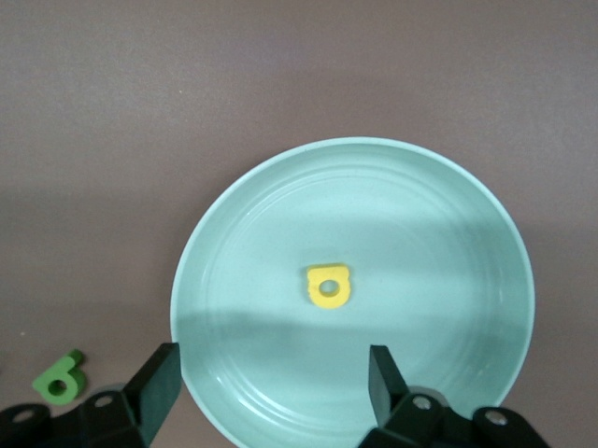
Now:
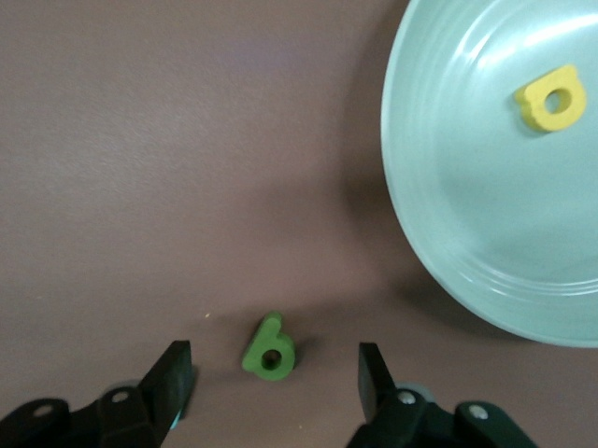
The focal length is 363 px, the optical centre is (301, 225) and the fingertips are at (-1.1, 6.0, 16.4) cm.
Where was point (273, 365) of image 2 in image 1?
[58, 392]
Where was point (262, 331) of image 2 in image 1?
[57, 364]
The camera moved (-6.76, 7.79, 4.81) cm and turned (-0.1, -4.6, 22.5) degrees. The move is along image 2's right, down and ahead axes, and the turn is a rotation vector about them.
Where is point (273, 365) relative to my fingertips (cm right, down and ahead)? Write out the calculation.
In image 1: (58, 392)
Lens distortion: small
With the camera's turn undone = (58, 392) rotated by (0.1, 4.6, -22.5) degrees = (175, 456)
Shift in x = 175 - 273 = -98 px
Pixels from centre = 175 - 301 = -126 px
Depth = (focal length * move right - pixels from centre * move ahead) / shift = (363 * (-6.76) - (-126) * 4.81) / (-98) = (-2453.88 - (-606.06)) / (-98) = -1847.82 / (-98) = 18.9 cm
Right of the camera = (x - centre x) * depth / focal length = (273 - 301) * 18.9 / 363 = -1.5 cm
Down from the camera = (y - centre y) * depth / focal length = (365 - 225) * 18.9 / 363 = 7.3 cm
Offset = (right, down, depth) - fingertips = (-1.5, 7.3, 18.9) - (-1.1, 6.0, 16.4) = (-0.4, 1.3, 2.5) cm
Between the fingers? no
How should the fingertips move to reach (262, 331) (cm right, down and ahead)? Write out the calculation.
In image 1: (57, 364)
Lens distortion: small
With the camera's turn undone = (57, 364) rotated by (0.1, 4.6, -22.5) degrees = (164, 431)
Shift in y = 431 - 331 = 100 px
Pixels from centre = 431 - 225 = 206 px
Depth = (focal length * move down - pixels from centre * move ahead) / shift = (363 * 7.79 - 206 * 4.81) / 100 = (2827.77 - 990.86) / 100 = 1836.91 / 100 = 18.4 cm
Right of the camera = (x - centre x) * depth / focal length = (262 - 301) * 18.4 / 363 = -2.0 cm
Down from the camera = (y - centre y) * depth / focal length = (331 - 225) * 18.4 / 363 = 5.4 cm
Offset = (right, down, depth) - fingertips = (-2.0, 5.4, 18.4) - (-1.1, 6.0, 16.4) = (-0.9, -0.6, 2.0) cm
Between the fingers? no
